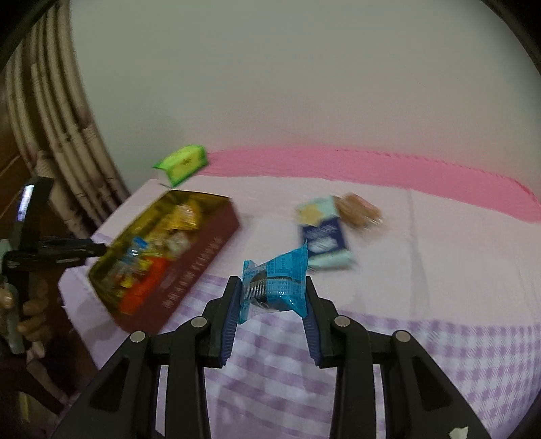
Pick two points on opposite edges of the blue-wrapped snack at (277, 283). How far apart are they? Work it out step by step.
Actual span ≈ 3.4 cm
Opposite edges: (241, 283), (305, 284)
Span in pixels = √((305 - 241)² + (284 - 283)²) = 64 px
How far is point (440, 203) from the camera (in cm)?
26.9
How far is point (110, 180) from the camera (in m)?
0.858
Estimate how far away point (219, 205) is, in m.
0.324
